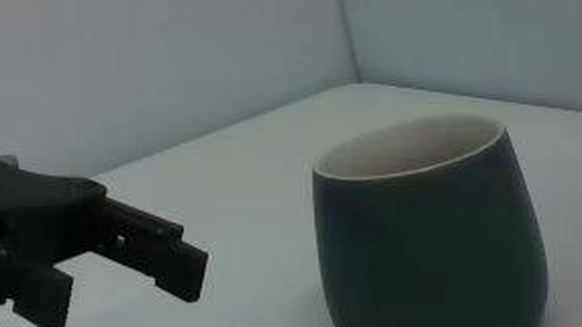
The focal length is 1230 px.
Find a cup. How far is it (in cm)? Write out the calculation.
Location: (427, 229)
Edge pixels: (322, 273), (537, 225)
Span in the image = √((537 - 322)² + (273 - 225)²) = 220 px
Real span ≈ 9.0 cm
Depth = focal length · real span / span in the image = 1230 · 9.0 / 220 = 50.3 cm
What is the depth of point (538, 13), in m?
0.78
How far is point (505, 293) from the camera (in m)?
0.49
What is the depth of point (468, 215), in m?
0.48
